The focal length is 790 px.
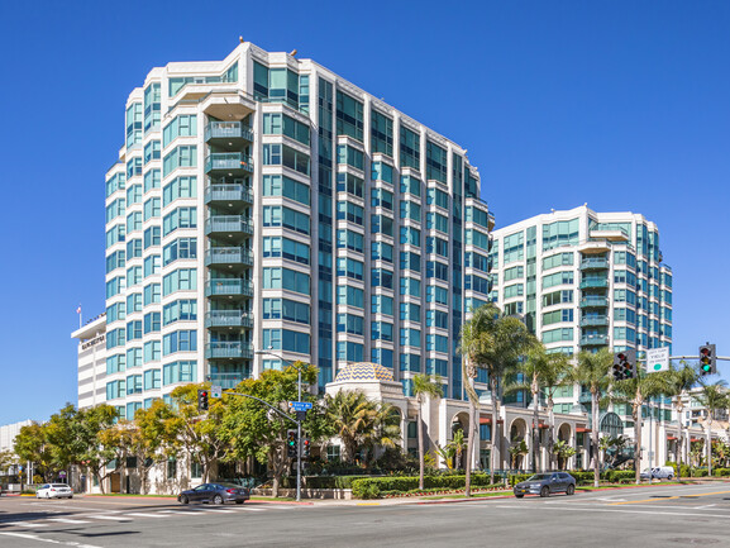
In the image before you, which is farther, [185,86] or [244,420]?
[185,86]

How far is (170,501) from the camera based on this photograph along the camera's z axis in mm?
54378

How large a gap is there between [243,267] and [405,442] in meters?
21.8

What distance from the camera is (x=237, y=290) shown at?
7077 cm

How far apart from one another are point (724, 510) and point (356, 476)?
23.6 metres

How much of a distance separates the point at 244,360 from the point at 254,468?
10454 mm

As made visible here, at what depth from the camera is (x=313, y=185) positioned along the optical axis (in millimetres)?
77976

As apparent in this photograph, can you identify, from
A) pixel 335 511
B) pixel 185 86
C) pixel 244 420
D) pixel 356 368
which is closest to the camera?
pixel 335 511

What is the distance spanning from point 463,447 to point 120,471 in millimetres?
35938

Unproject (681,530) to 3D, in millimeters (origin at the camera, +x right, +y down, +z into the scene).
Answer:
(10377, 8427, 26005)

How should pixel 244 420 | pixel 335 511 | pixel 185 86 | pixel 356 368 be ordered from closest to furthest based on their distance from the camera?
pixel 335 511, pixel 244 420, pixel 356 368, pixel 185 86

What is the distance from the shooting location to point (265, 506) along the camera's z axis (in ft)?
148

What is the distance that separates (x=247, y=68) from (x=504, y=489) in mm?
44442

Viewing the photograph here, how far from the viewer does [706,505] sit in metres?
38.9

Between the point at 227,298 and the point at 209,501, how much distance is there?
2624 cm

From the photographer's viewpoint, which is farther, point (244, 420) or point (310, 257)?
point (310, 257)

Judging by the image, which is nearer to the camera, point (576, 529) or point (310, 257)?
point (576, 529)

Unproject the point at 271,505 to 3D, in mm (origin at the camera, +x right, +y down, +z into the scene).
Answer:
(-5474, 13536, 46509)

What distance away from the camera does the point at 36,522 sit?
119 feet

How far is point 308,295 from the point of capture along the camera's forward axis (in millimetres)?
74978

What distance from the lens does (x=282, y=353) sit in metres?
71.1

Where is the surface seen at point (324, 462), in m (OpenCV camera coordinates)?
(-2.94, 13.67, 57.65)

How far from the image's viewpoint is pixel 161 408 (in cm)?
6190
